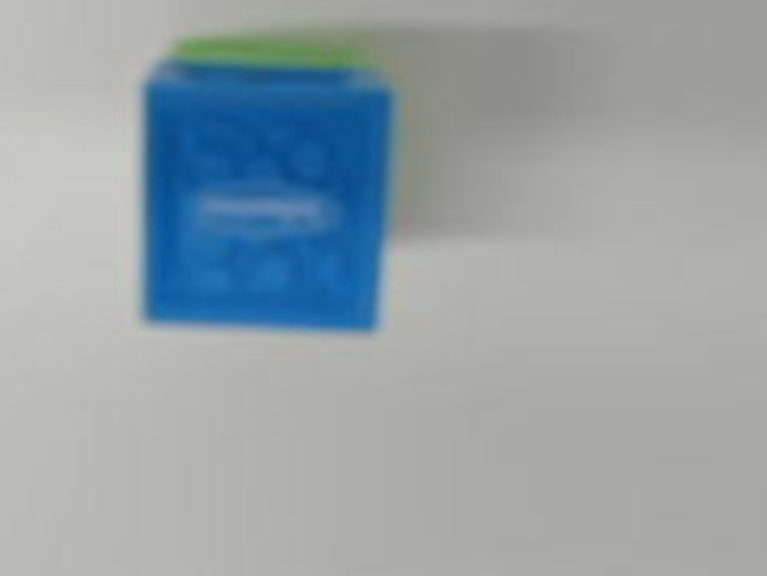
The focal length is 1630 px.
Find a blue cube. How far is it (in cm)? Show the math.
Location: (263, 153)
Endpoints: (145, 187), (388, 199)
Span in the image = √((388 − 145)² + (199 − 187)²) = 243 px
True span ≈ 5.3 cm
Distance from the camera = focal length × true span / span in the image = 1630 × 5.3 / 243 = 35.6 cm
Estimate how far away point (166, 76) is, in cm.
37.0
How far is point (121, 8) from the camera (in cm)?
44.8
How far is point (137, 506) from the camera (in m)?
0.488
